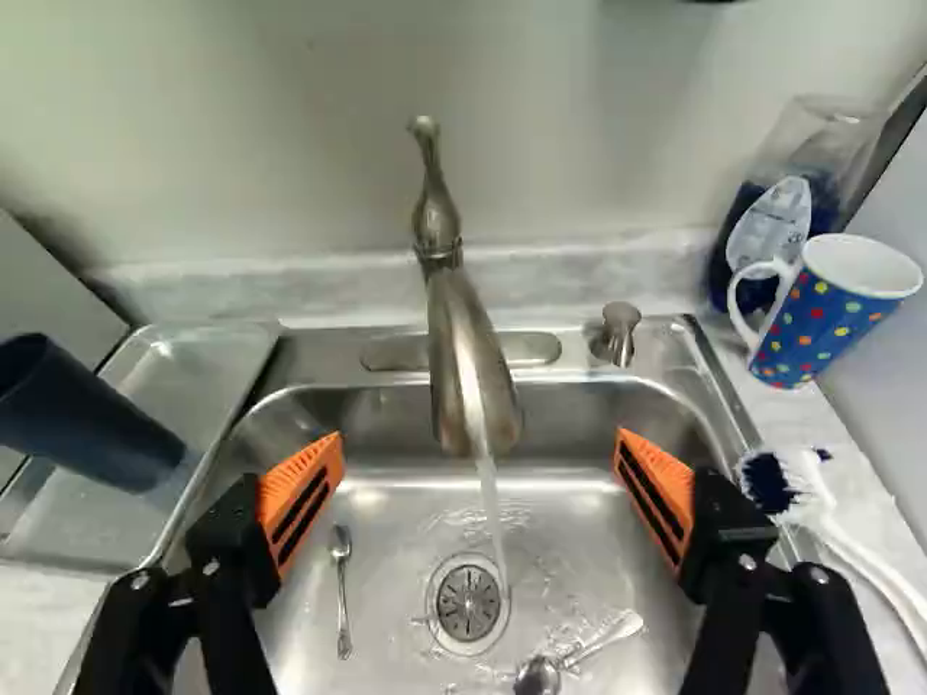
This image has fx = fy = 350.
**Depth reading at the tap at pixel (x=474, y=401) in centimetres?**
approximately 17.8 cm

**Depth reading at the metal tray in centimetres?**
approximately 47.5 cm

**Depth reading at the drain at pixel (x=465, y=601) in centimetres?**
approximately 46.4 cm

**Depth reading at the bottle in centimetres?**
approximately 30.5 cm

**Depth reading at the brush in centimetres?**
approximately 27.4 cm

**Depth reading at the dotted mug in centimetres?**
approximately 28.6 cm

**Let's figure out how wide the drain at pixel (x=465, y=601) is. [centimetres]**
approximately 9.9 cm

